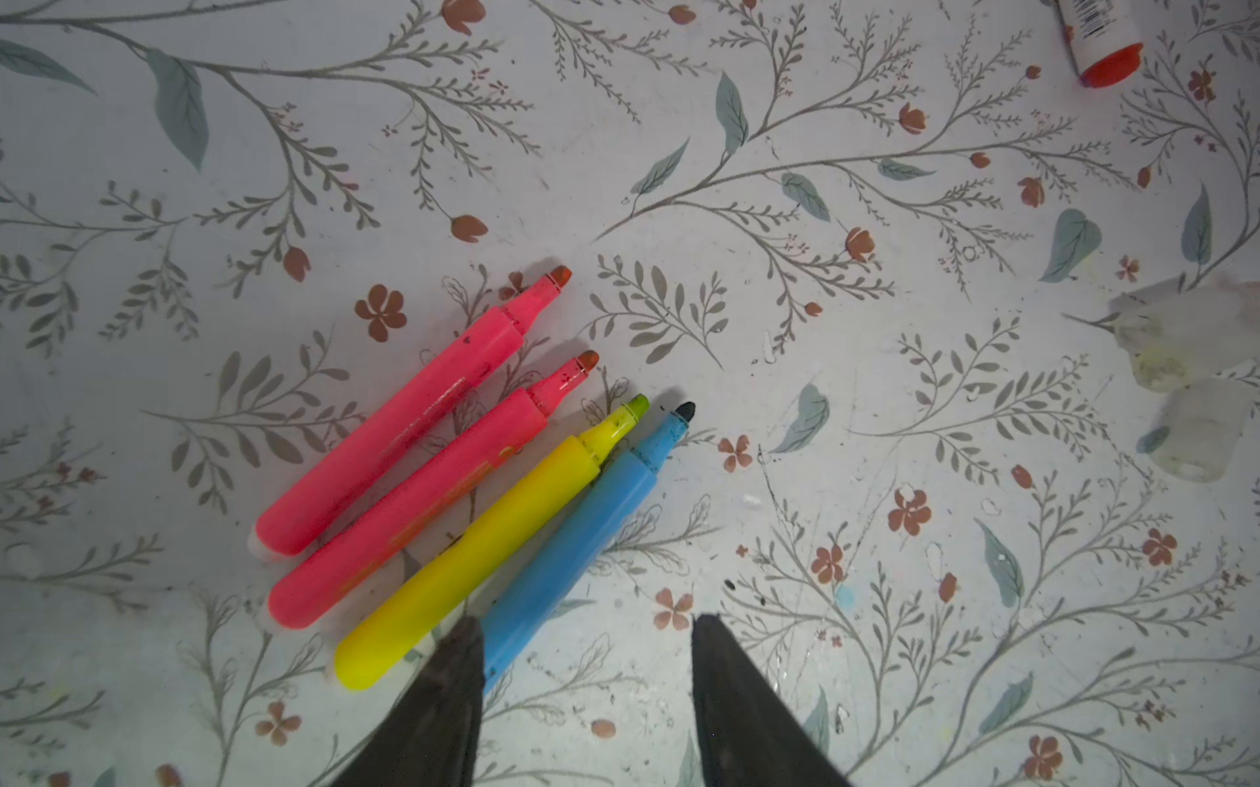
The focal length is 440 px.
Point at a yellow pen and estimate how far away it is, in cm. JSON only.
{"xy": [396, 627], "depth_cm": 13.0}
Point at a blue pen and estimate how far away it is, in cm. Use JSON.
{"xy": [623, 487], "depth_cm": 13.9}
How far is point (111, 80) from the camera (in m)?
0.145
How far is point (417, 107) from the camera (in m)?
0.153
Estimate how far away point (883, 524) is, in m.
0.160
